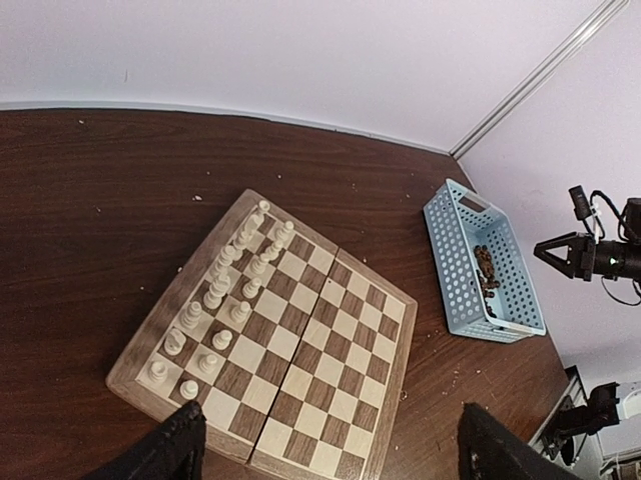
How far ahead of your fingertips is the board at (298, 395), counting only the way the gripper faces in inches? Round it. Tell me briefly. It's 6 inches.
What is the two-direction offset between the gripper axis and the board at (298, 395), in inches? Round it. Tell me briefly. Go 1 inch left and 7 inches down.
